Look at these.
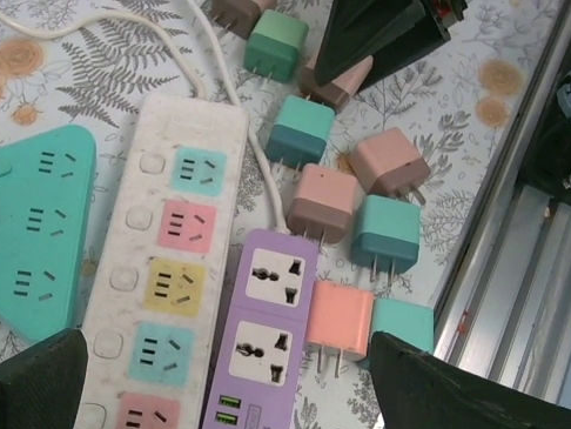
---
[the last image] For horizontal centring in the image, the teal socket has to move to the left.
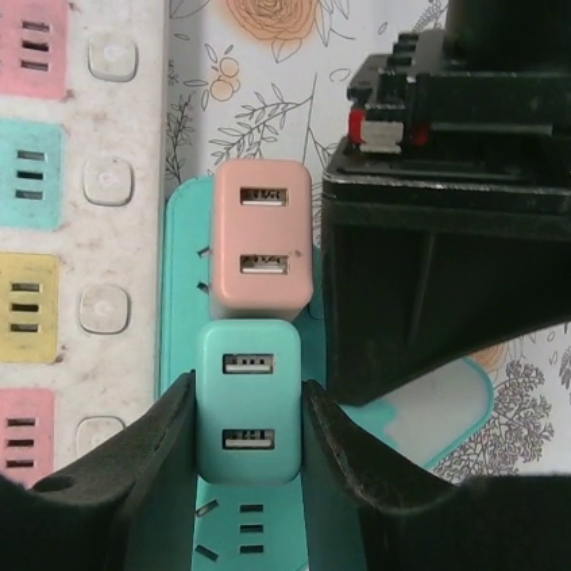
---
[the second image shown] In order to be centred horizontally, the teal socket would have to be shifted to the right.
